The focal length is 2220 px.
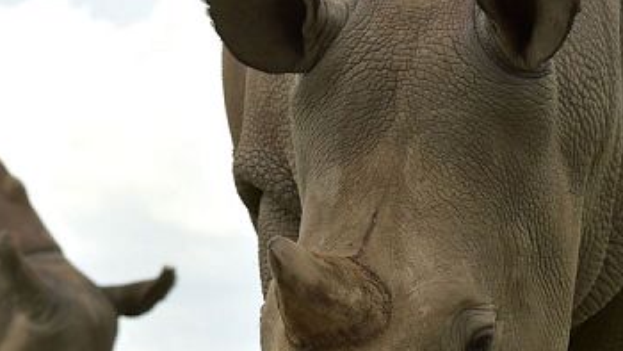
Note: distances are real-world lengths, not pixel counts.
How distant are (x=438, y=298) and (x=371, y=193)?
39 cm

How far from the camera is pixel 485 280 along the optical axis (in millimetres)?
6037

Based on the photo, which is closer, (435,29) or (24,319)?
(435,29)

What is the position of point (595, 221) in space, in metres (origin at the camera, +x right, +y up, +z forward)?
(0.88, -0.14, 6.94)

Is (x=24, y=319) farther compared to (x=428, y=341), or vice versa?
(x=24, y=319)

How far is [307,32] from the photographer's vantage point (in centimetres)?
640

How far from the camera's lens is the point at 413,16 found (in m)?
6.40

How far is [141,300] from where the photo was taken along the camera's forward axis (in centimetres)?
1432

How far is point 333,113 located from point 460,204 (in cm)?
49

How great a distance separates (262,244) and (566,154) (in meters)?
1.22

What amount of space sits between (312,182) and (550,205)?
0.68 meters

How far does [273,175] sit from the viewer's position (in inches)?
280

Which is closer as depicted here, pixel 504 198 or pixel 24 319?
pixel 504 198

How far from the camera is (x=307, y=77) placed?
6.48 metres

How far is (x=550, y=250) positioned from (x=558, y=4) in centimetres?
69

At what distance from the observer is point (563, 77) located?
21.6ft

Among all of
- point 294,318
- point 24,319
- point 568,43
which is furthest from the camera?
point 24,319

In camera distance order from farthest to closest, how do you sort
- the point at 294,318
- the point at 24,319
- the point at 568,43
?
the point at 24,319 → the point at 568,43 → the point at 294,318

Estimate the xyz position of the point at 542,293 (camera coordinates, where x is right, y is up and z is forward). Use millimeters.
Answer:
(645, -329, 6258)

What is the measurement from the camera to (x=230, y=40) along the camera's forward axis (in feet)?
21.2

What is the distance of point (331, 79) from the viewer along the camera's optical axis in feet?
20.9

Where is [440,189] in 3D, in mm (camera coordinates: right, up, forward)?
(351, -39, 6074)

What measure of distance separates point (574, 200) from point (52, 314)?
732 cm
